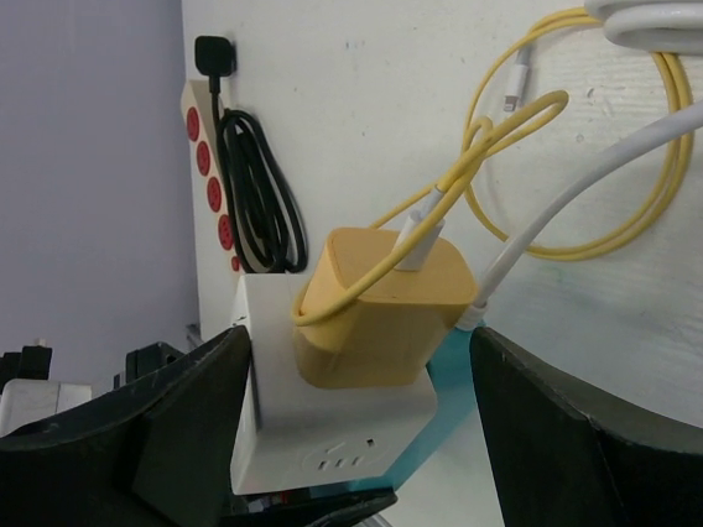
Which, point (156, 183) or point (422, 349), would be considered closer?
point (422, 349)

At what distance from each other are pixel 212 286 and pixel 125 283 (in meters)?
0.132

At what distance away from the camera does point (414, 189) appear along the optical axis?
0.303m

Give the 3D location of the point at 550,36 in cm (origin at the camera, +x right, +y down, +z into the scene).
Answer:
(8.9, -10.2, 21.8)

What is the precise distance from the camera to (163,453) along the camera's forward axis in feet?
0.281

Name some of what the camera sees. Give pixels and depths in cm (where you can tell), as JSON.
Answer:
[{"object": "yellow cable", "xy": [503, 137]}, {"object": "white cube socket", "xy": [329, 428], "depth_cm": 14.3}, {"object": "white cable", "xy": [602, 175]}, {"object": "yellow plug", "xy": [385, 304], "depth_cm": 11.9}]

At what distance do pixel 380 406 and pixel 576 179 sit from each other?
0.447ft

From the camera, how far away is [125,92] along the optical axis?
0.625 meters

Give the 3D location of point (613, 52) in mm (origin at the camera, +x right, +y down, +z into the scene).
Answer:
(107, -86, 197)

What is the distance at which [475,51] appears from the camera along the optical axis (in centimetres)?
25.3

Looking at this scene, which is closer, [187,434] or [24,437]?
[24,437]

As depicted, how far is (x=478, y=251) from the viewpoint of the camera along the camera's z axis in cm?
26.7

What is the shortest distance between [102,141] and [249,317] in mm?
572

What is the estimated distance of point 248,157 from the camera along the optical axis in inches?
17.92

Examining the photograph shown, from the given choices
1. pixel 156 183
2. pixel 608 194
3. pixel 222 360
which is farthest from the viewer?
pixel 156 183

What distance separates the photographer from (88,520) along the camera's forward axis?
0.063 meters

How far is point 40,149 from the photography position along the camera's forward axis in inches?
23.04

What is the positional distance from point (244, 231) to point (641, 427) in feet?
1.289
